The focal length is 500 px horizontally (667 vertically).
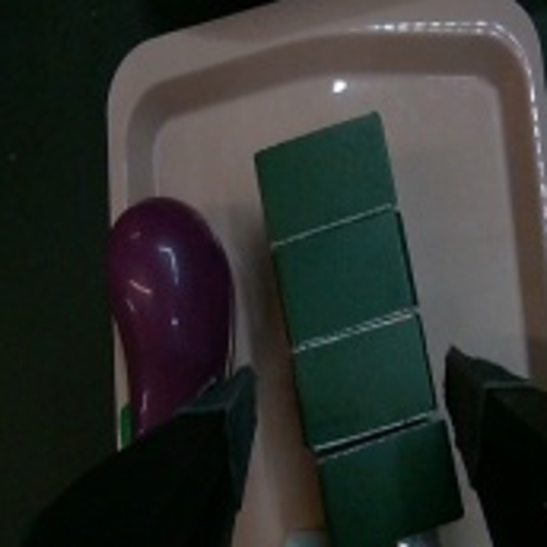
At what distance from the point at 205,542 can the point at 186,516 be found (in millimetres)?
26

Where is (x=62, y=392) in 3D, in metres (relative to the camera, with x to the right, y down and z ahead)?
(-0.074, 0.032, 0.181)

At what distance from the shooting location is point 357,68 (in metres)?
0.177

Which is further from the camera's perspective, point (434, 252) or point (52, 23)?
point (52, 23)

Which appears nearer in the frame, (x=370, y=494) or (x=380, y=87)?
(x=370, y=494)

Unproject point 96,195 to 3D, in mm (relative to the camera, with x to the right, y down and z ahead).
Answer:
(-64, -21, 191)

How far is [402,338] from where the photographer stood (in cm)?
12.9

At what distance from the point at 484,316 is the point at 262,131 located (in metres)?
0.091

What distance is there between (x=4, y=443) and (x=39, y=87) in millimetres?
99

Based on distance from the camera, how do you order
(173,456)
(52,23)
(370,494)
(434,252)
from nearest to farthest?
(173,456), (370,494), (434,252), (52,23)

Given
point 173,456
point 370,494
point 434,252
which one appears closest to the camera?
point 173,456

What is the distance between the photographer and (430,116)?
0.172 metres

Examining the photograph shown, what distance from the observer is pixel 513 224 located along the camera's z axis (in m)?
0.162

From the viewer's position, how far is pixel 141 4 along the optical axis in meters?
0.199

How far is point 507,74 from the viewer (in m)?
0.165

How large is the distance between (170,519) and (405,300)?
7.5cm

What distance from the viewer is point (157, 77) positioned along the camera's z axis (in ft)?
0.591

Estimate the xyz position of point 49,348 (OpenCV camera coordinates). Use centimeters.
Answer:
(-7.9, 2.0, 18.5)

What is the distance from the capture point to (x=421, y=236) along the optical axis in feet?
0.548

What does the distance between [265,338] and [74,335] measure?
0.226ft

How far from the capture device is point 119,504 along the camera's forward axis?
3.23 inches

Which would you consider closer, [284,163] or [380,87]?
[284,163]

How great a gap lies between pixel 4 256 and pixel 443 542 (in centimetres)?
17.2
